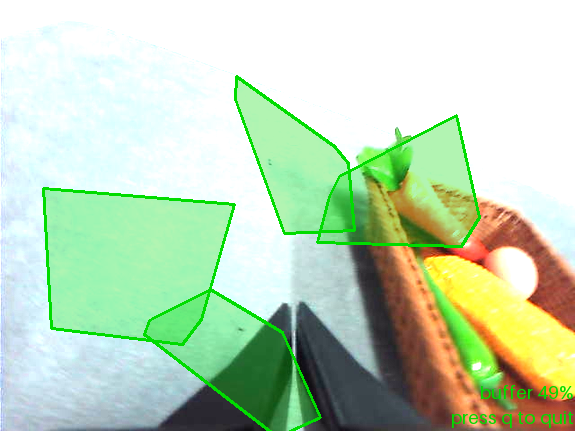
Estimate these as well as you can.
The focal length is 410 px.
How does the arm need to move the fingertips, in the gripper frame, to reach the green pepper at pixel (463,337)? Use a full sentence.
In the tool frame, the green pepper at pixel (463,337) is offset from the fingertips by 4.4 inches to the right, 4.0 inches down and 4.9 inches forward.

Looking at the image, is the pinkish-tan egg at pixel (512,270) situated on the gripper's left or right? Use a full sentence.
Horizontally, the pinkish-tan egg at pixel (512,270) is offset from the gripper to the right.

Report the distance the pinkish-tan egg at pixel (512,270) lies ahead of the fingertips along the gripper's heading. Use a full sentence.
Measured along the approach axis, the fingertips are short of the pinkish-tan egg at pixel (512,270) by 8.9 inches.

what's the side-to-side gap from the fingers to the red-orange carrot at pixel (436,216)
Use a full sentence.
The TCP must translate sideways to align with the red-orange carrot at pixel (436,216), by 5.3 inches to the right.

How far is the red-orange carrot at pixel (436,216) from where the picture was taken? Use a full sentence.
The red-orange carrot at pixel (436,216) appears at a camera distance of 15.4 inches.

